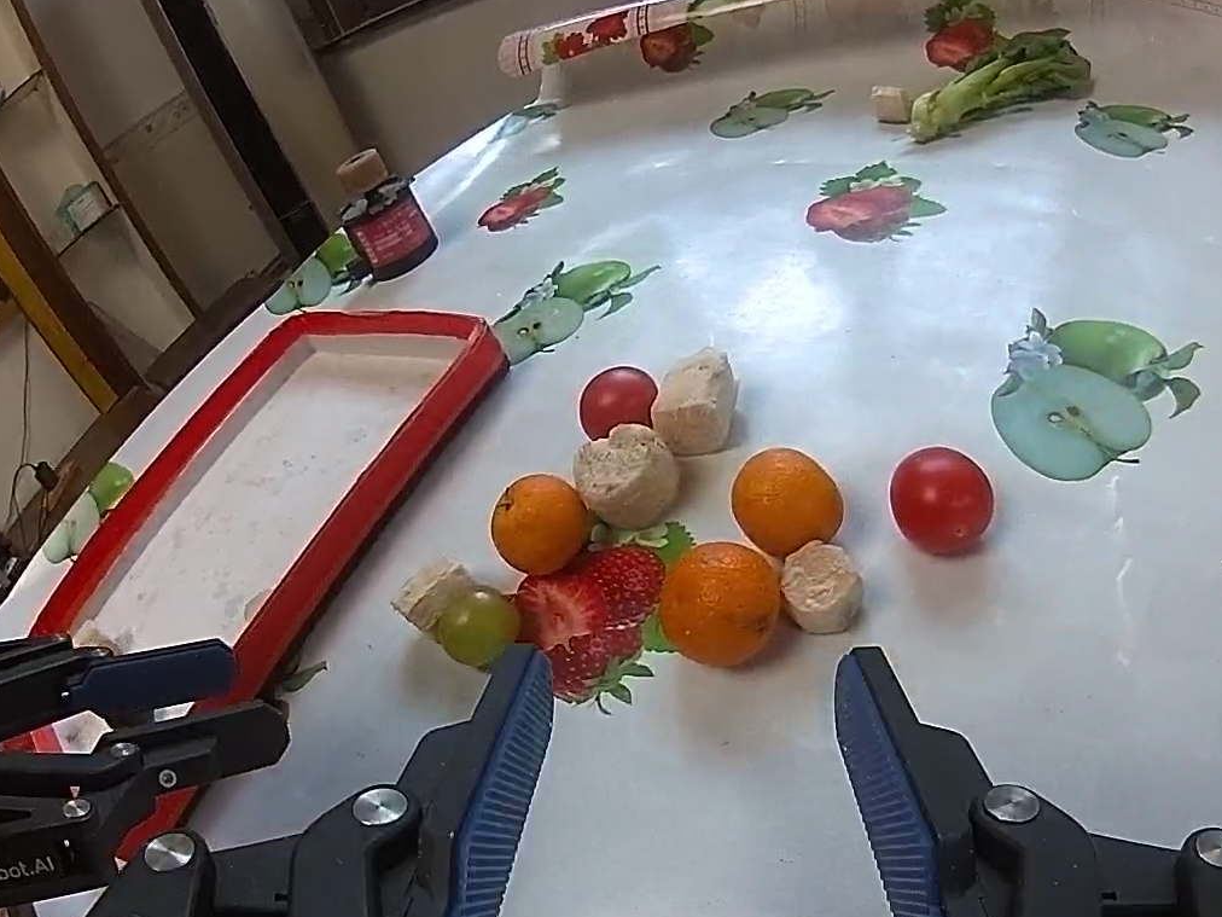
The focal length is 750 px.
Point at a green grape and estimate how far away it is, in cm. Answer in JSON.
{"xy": [477, 624], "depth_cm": 23.3}
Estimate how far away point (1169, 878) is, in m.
0.063
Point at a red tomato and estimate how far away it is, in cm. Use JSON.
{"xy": [941, 493], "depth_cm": 20.9}
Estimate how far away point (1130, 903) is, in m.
0.062
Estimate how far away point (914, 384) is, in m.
0.276
